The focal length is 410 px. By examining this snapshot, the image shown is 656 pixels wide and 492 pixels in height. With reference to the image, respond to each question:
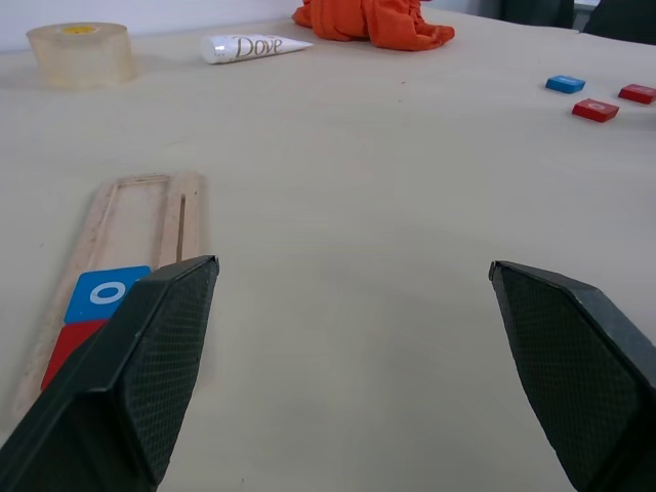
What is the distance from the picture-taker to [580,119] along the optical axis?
0.38m

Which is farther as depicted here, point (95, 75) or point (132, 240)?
point (95, 75)

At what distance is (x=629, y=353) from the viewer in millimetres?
60

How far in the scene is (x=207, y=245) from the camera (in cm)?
21.4

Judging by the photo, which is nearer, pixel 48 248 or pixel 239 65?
pixel 48 248

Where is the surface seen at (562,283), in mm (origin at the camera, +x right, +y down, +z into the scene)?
(44, 7, 76)

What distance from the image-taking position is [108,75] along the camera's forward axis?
1.428ft

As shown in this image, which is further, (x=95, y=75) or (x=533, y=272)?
(x=95, y=75)

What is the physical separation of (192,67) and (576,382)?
1.745 ft

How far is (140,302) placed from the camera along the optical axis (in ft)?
0.23

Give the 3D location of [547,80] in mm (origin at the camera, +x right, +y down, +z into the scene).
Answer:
(255, -195, 463)

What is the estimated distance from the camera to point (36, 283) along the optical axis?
189mm

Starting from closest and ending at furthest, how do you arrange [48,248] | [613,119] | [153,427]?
[153,427], [48,248], [613,119]

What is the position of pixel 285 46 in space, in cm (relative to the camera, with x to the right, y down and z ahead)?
(-5.8, -27.4, 54.3)

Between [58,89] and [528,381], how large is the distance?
514mm

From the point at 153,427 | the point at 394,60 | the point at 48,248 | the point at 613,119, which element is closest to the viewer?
the point at 153,427

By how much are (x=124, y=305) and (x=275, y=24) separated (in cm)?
75.6

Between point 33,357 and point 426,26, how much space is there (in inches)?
24.48

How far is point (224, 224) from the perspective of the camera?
0.23 m

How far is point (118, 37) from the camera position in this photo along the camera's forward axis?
1.401 ft

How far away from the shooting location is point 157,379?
66 mm

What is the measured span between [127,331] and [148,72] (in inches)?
19.74

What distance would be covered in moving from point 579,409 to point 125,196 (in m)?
0.26
